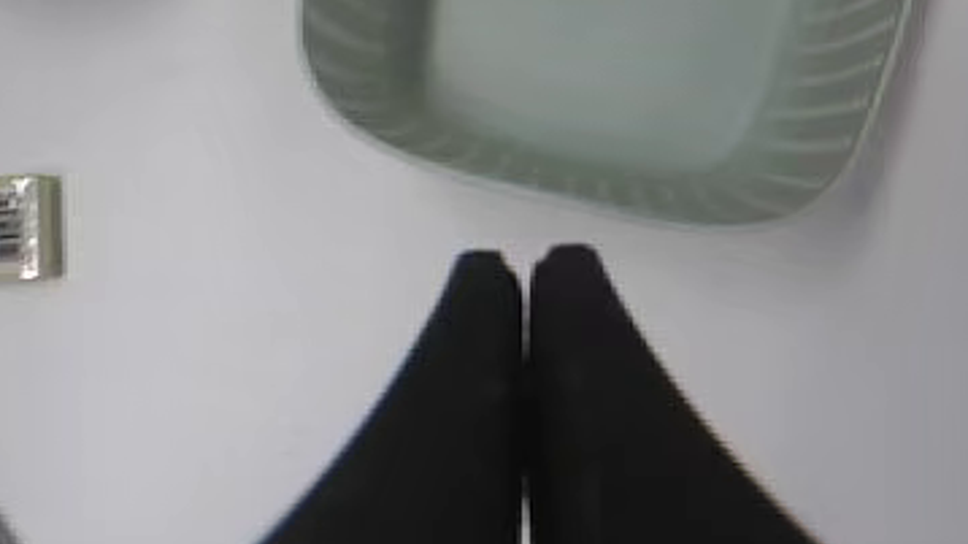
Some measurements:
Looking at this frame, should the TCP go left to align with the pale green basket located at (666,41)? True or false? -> False
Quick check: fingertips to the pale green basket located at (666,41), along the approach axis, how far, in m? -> Around 0.269 m
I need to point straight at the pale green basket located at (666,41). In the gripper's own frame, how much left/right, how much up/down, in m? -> 0.046 m right; 0.082 m down
